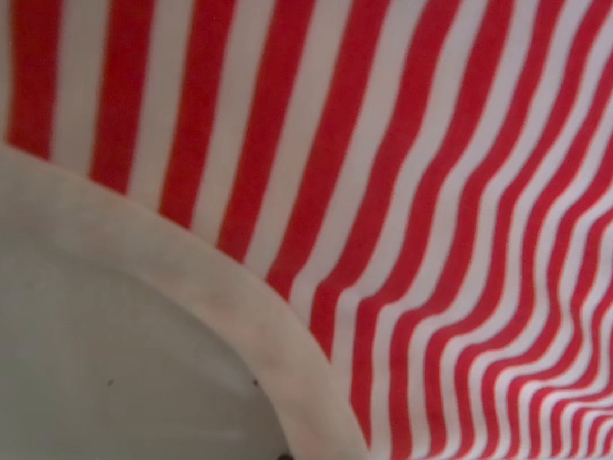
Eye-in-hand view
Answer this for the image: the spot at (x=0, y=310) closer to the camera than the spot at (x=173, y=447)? Yes
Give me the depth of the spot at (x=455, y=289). It's about 3.2 inches away.
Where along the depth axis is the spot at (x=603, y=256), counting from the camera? Approximately 3.4 inches.
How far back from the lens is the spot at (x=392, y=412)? Around 3.6 inches.
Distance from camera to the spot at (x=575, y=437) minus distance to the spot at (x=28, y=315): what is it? 1.8 inches behind.
